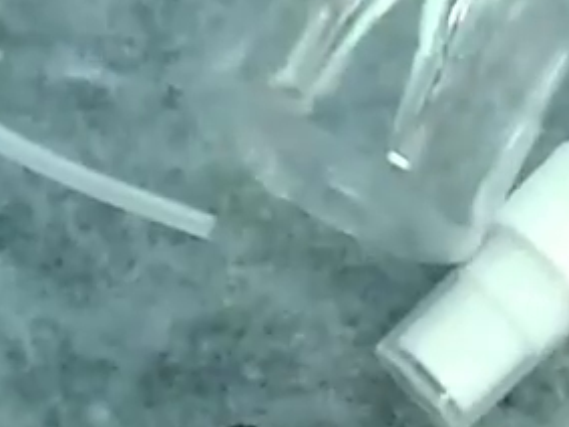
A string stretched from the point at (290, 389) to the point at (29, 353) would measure 3.5 centimetres.
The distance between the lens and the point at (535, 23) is 13.7 centimetres.
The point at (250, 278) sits 12.6 centimetres from the camera.
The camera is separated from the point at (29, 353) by 12.0 centimetres.
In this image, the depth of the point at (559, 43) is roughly 13.7 centimetres.
